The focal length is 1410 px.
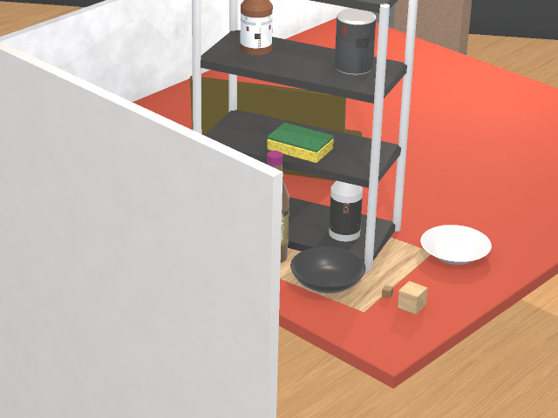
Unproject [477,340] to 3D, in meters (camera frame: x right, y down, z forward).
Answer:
(0.523, 0.349, 3.720)

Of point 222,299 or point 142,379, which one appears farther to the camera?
point 142,379

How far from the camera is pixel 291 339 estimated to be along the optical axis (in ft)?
12.167

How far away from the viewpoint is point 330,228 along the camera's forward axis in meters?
2.856

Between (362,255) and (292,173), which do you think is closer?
(362,255)

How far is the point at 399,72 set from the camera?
2695mm

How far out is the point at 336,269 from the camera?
9.091 ft

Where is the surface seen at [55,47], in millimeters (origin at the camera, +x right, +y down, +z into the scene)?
(-502, -363, 3164)

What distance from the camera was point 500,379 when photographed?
3577mm

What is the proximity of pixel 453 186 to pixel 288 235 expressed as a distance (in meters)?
0.478

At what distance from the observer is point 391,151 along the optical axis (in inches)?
110.17

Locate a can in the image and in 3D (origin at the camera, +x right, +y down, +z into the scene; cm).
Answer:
(355, 41), at (14.3, -31.4, 264.0)

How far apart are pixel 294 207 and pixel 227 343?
0.786 meters

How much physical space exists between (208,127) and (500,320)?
1.142 m

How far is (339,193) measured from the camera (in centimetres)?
279.6

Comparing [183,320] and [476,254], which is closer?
[183,320]

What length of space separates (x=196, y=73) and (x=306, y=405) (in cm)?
107.1

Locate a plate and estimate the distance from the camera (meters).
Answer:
(455, 244), 2.868 meters

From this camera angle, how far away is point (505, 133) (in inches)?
130.38
